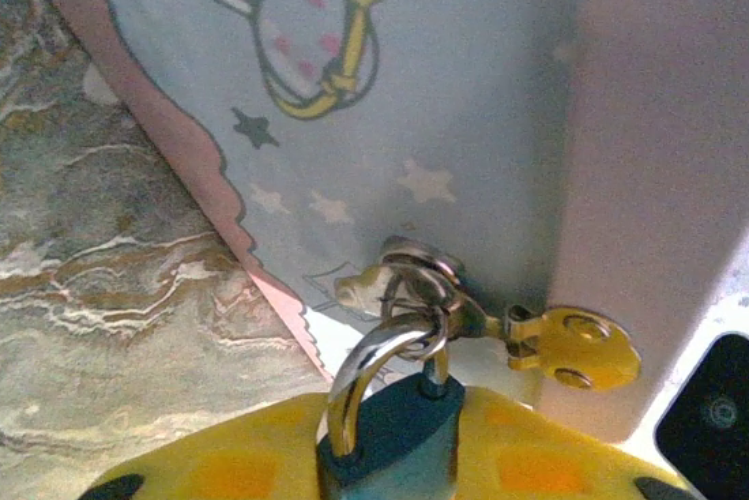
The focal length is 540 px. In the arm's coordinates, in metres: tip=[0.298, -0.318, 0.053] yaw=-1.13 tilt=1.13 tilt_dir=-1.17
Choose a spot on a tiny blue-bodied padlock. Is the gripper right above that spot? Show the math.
Tiny blue-bodied padlock: pixel (392, 473)
Spot straight below the gripper: (217, 359)
Error right in the picture ≈ -0.013 m (as if seen from straight overhead; perspective puts the point's pixel right of the landing spot)
Error up in the picture ≈ 0.006 m (as if seen from straight overhead; perspective puts the point's pixel below the landing spot)
Picture right, in the arm's axes = (cos(yaw), sin(yaw)) = (cos(-1.13), sin(-1.13)) = (0.427, -0.904)
Picture up, in the arm's axes = (-sin(yaw), cos(yaw)) = (0.904, 0.427)
Move = error right × picture right + error up × picture up = -0.013 × (0.427, -0.904) + 0.006 × (0.904, 0.427) = (0.000, 0.014) m
New position = tip + move = (0.298, -0.318) + (0.000, 0.014) = (0.298, -0.304) m
Distance to move = √(0.000² + 0.014²) = 0.014 m
Lined up (within 0.02 m)? 0.014 < 0.02, so yes
